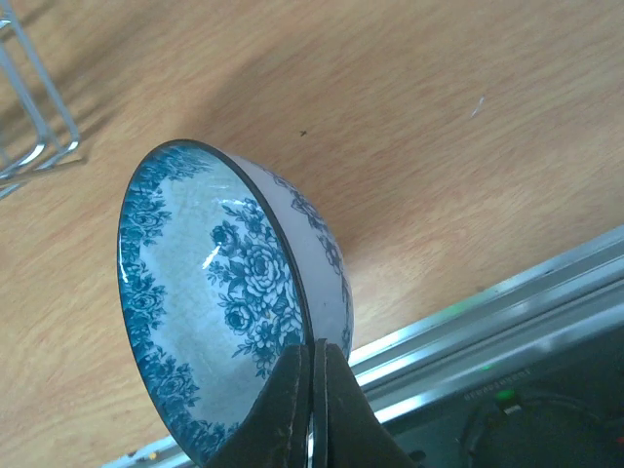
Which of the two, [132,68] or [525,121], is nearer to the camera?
[525,121]

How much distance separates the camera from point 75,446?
0.773 ft

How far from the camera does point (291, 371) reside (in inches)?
2.93

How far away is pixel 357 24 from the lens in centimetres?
17.7

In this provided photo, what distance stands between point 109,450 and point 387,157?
0.239 m

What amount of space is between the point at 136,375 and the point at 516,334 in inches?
8.20

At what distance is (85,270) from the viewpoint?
216mm

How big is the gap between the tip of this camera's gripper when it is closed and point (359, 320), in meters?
0.106

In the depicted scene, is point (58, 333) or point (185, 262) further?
point (58, 333)

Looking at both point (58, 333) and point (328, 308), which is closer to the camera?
point (328, 308)

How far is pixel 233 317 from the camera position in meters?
0.169

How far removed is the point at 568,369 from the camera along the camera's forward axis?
0.172 m

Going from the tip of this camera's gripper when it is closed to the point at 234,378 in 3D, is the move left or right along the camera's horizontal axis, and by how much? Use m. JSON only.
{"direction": "left", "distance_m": 0.032}

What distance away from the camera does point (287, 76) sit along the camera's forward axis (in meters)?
0.184

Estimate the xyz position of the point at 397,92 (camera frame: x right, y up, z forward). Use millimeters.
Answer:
(41, 65, 179)

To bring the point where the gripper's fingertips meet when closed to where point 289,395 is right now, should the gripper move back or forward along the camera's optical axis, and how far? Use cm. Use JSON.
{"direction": "back", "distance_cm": 3.0}

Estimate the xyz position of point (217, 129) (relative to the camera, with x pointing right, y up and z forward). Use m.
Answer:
(-0.046, 0.051, 0.193)

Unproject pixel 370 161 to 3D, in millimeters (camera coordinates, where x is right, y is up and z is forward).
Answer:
(29, 34, 185)

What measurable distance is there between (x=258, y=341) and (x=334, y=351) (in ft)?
0.284

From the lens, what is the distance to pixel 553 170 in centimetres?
17.4

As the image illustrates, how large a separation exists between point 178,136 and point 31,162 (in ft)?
0.291

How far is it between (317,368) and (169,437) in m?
0.194

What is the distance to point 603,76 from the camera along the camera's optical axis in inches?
6.53

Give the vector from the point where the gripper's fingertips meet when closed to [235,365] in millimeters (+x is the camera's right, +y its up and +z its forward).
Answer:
(-32, -24, 70)

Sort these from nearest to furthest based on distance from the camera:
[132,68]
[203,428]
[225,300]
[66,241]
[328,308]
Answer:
1. [328,308]
2. [203,428]
3. [225,300]
4. [132,68]
5. [66,241]

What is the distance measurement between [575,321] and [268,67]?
190 mm

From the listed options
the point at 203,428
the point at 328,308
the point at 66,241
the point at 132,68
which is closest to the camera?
the point at 328,308
